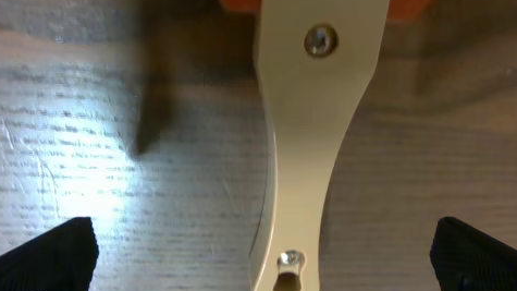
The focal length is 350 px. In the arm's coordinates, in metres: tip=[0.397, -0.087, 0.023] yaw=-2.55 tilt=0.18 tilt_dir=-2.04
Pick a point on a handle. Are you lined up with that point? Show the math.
Handle: pixel (265, 271)
Where the gripper would land: (246, 183)
Offset right in the picture ~ 0.005 m
Offset up in the picture ~ -0.027 m
Picture right, in the arm's axes = (cos(yaw), sin(yaw)) = (cos(-2.55), sin(-2.55)) = (-0.830, -0.558)
Picture up, in the arm's axes = (-sin(yaw), cos(yaw)) = (0.558, -0.830)
Move = offset right * picture right + offset up * picture up = 0.005 * (-0.830, -0.558) + (-0.027) * (0.558, -0.830) = (-0.019, 0.020) m
Goal = tip + move = (0.397, -0.087) + (-0.019, 0.020) = (0.378, -0.067) m
Distance to move = sqrt((-0.019)**2 + 0.020**2) = 0.028 m
Lined up (within 0.02 m)? 0.028 >= 0.02, so no
